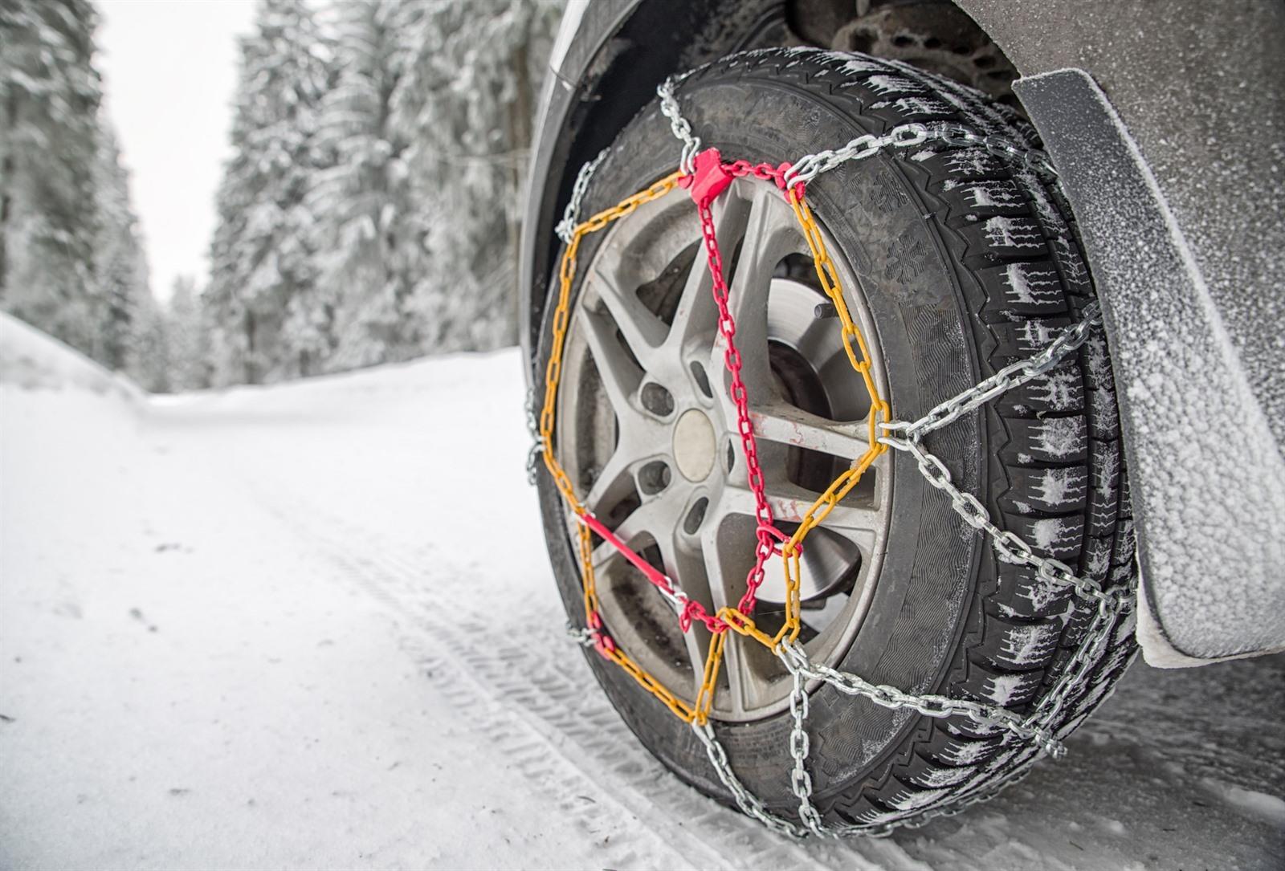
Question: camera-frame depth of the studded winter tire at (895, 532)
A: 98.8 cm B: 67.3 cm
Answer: B

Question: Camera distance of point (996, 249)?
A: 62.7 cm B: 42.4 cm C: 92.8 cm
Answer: A

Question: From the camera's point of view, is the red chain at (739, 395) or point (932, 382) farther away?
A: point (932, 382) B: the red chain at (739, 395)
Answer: B

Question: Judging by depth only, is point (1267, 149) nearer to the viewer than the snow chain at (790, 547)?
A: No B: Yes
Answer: B

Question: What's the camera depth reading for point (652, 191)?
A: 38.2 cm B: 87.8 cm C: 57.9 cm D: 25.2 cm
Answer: B

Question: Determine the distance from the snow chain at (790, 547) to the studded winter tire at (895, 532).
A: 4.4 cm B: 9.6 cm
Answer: B

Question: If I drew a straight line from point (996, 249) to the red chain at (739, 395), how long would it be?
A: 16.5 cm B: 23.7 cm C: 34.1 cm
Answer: B

